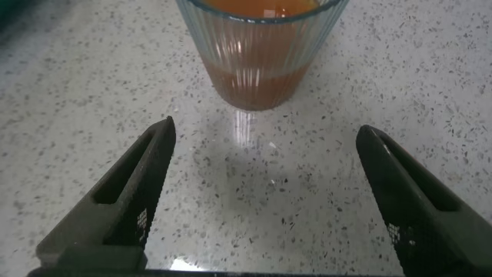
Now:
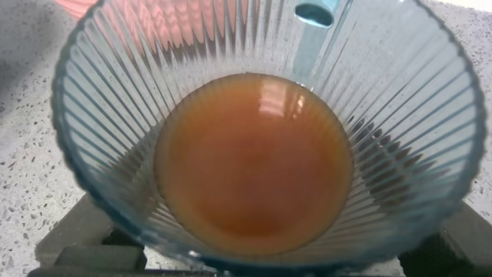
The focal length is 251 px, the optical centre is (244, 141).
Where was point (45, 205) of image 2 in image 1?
[115, 70]
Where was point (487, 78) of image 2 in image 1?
out of view
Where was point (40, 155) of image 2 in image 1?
[104, 37]
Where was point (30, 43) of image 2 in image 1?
out of view
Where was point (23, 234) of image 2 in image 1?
[105, 87]
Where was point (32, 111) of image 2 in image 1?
[92, 5]
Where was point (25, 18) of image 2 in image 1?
out of view
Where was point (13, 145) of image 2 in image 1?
[84, 30]
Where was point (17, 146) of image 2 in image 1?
[87, 30]
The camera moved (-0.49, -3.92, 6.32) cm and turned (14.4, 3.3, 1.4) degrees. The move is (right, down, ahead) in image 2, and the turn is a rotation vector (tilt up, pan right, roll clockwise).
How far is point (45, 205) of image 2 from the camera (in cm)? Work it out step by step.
In image 1: (115, 70)
Lens distortion: small
Corrected for the turn = (115, 70) rotated by (-14.4, -3.3, -1.4) degrees = (100, 137)
Parallax in y = 137 - 205 = -68 px
Pixels from centre = 137 - 141 = -4 px
Depth = (focal length * move down - pixels from centre * move ahead) / parallax = (251 * (-3.92) - (-4) * 6.32) / (-68) = (-983.92 - (-25.28)) / (-68) = -958.64 / (-68) = 14.1 cm
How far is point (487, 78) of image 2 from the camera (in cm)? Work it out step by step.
In image 1: out of view, so can't triangulate
Depth by eye ≈ 20.2 cm
